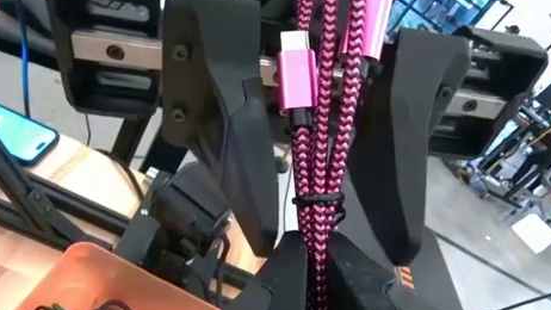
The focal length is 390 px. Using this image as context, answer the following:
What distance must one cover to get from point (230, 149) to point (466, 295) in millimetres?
2940

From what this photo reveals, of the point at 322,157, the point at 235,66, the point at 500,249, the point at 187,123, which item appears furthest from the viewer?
the point at 500,249

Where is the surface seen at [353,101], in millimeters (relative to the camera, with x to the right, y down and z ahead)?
(20, -13, 99)

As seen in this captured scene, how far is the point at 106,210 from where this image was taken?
49.5 cm

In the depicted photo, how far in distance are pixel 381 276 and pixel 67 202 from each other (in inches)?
19.09

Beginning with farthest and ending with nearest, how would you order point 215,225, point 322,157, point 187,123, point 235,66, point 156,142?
point 156,142 → point 215,225 → point 187,123 → point 235,66 → point 322,157

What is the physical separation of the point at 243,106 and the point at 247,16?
31 mm

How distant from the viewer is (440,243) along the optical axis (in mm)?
2931

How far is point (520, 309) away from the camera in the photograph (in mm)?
2801

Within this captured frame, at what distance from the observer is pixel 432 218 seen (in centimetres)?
318.3

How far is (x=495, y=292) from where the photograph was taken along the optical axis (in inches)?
110.78

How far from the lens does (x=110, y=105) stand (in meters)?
0.155

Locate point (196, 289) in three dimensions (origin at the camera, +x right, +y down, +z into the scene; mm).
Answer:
(-93, 158, 446)

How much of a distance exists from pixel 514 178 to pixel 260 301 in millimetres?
5207

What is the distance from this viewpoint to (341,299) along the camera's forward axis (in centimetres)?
7.8

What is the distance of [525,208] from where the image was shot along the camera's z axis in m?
4.566

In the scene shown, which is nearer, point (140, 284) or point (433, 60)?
point (433, 60)

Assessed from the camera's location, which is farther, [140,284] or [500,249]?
[500,249]

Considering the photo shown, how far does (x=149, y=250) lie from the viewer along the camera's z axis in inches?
17.84

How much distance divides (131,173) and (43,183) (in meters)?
0.129

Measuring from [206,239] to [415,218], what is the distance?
0.322m

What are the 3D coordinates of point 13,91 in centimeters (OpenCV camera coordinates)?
(-46.7, -11.3, 69.5)

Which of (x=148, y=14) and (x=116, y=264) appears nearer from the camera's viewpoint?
(x=148, y=14)
